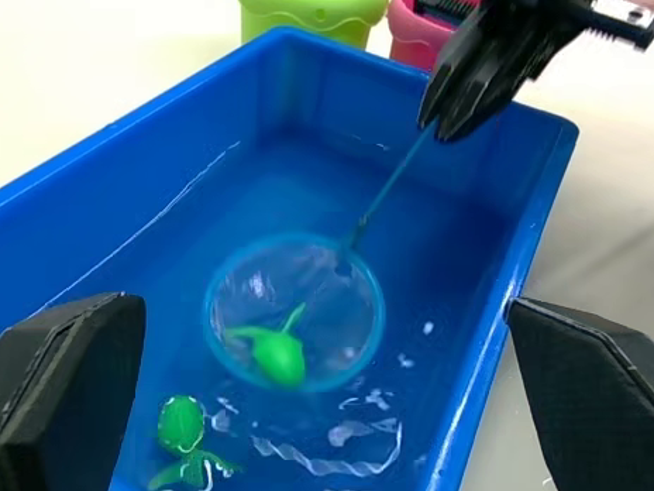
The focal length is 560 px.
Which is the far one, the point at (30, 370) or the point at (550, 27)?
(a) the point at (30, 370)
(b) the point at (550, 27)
(b) the point at (550, 27)

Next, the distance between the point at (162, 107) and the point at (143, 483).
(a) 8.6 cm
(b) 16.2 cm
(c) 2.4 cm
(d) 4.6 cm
(b) 16.2 cm

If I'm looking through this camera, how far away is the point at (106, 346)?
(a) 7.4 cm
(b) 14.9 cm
(a) 7.4 cm

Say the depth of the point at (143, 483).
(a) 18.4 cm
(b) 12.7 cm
(a) 18.4 cm

